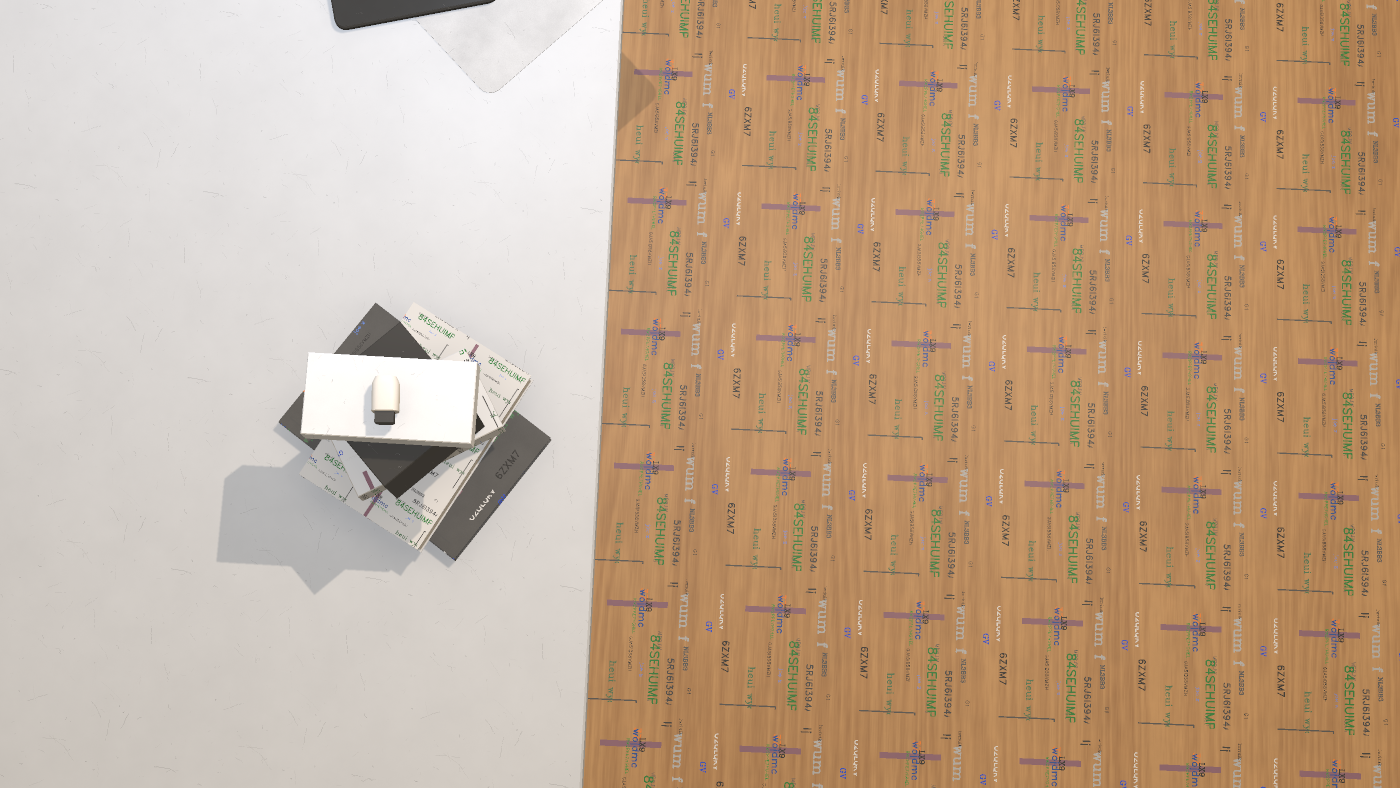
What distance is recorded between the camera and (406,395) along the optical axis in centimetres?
183.8

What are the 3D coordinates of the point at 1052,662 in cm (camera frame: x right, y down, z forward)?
(44.5, 33.9, 274.1)

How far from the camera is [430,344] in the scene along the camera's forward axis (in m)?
1.989

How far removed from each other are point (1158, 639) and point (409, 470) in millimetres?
1232

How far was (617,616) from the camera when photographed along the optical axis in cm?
275.0

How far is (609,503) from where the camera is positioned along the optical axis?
277.4 cm

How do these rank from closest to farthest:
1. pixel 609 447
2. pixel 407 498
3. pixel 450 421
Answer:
pixel 450 421
pixel 407 498
pixel 609 447

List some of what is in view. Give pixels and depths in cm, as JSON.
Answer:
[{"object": "box", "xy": [423, 400], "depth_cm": 183.7}]

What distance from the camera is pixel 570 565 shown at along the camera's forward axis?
1.994m

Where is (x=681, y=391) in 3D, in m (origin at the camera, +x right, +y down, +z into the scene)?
(-0.024, -0.003, 2.799)

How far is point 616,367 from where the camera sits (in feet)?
9.202

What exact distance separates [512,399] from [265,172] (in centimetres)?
33.2

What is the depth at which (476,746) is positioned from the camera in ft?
6.451

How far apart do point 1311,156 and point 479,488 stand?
1384 millimetres

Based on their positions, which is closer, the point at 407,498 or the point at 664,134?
the point at 407,498

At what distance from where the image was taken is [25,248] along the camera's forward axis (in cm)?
204.4

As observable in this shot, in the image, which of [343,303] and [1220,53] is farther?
[1220,53]

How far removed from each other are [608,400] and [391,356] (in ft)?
3.080
